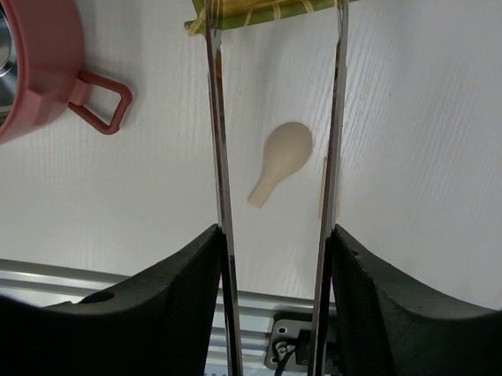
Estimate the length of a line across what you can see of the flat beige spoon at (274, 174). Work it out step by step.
Real span: about 7.9 cm
Endpoints: (258, 208), (301, 122)
Span in the image = sqrt((301 - 258)^2 + (208 - 122)^2) = 96 px
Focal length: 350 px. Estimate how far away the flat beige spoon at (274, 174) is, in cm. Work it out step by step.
Distance from the camera = focal length * real span / span in the image = 350 * 7.9 / 96 = 28.8 cm
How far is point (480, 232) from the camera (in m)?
0.31
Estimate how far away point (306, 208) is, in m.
0.29
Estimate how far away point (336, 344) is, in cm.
34.1
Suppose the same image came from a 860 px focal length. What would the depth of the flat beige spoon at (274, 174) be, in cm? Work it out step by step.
Distance from the camera = focal length * real span / span in the image = 860 * 7.9 / 96 = 70.8 cm
